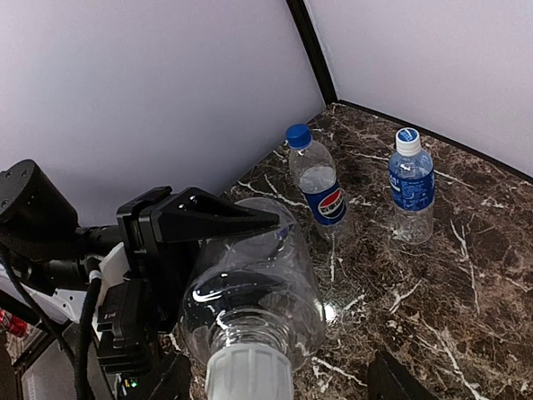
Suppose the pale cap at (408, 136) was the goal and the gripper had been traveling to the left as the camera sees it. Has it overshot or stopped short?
overshot
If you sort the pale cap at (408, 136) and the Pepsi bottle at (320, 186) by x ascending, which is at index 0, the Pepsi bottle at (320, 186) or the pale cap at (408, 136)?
the Pepsi bottle
